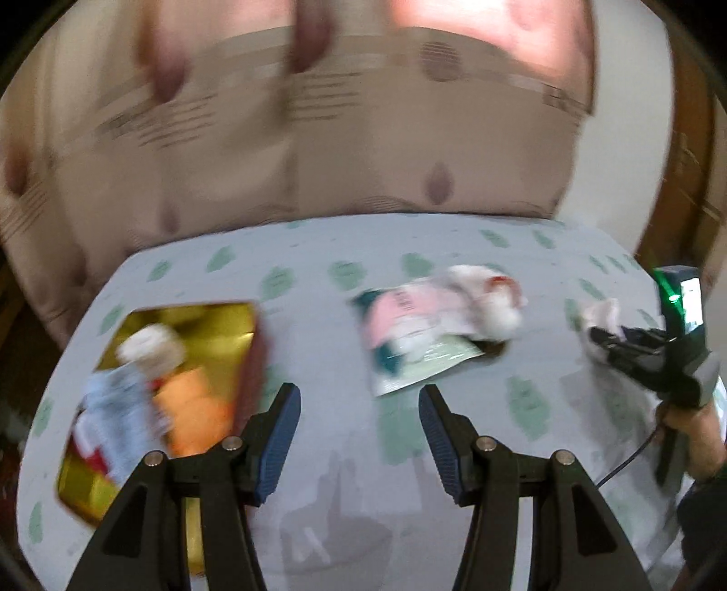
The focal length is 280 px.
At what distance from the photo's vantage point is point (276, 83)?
0.947 feet

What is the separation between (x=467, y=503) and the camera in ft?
0.205

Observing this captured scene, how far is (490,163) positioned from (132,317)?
0.591 metres

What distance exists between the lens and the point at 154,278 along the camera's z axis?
0.374m

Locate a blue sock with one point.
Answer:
(118,409)

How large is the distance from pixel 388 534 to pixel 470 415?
0.387 feet

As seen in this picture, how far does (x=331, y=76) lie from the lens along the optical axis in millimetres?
276

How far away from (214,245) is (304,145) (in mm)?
226

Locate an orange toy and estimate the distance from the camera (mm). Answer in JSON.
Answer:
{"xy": [196, 409], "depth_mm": 172}

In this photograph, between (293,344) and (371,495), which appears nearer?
(371,495)

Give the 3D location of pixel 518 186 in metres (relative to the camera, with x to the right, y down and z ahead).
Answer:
(0.311, -0.247, 0.439)

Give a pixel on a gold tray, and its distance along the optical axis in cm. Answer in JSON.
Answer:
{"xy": [227, 314], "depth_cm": 25.6}

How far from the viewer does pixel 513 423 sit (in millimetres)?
201

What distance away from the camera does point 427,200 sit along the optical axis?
470 mm

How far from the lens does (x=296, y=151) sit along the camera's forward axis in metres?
0.378

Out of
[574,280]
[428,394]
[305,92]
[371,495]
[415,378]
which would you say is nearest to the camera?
[428,394]

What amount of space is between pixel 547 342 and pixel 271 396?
0.295m

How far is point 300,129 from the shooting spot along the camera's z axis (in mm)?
346

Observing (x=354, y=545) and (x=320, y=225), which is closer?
(x=354, y=545)

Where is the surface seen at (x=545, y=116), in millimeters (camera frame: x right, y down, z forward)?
(338, -358, 324)
